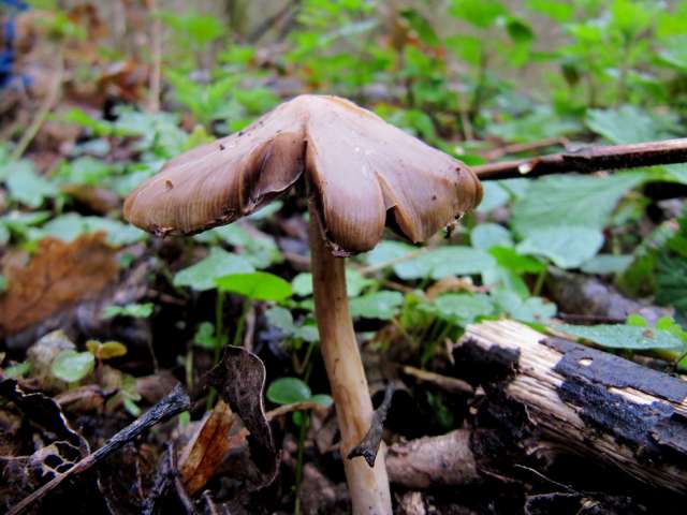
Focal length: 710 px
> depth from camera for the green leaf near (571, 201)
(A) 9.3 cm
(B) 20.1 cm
(B) 20.1 cm
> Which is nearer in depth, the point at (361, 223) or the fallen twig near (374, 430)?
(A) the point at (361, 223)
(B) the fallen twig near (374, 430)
(A) the point at (361, 223)
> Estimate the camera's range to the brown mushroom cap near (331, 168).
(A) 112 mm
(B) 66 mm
(A) 112 mm
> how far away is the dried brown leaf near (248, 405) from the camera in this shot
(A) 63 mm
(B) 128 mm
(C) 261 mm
(B) 128 mm
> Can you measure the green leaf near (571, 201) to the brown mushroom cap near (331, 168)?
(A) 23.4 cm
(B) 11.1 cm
(B) 11.1 cm
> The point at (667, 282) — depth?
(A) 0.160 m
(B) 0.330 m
(A) 0.160 m
